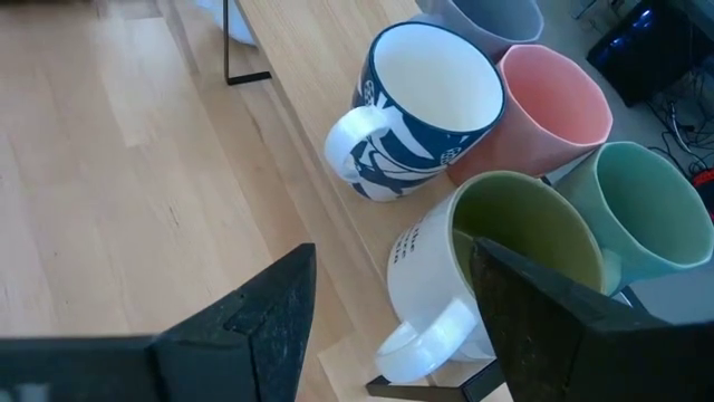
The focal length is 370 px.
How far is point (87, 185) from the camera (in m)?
0.36
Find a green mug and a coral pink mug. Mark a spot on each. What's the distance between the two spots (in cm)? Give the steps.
Green mug: at (636, 200), depth ≈ 24.8 cm
Coral pink mug: at (576, 122), depth ≈ 25.4 cm
Offset in the image plane ≈ 6.7 cm
Depth offset = 25.4 − 24.8 = 0.6 cm
Straight-line distance = √(offset in the image plane² + depth offset²) = √(6.7² + 0.6²) = 6.7 cm
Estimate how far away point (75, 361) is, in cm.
3.6
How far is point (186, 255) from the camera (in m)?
0.36
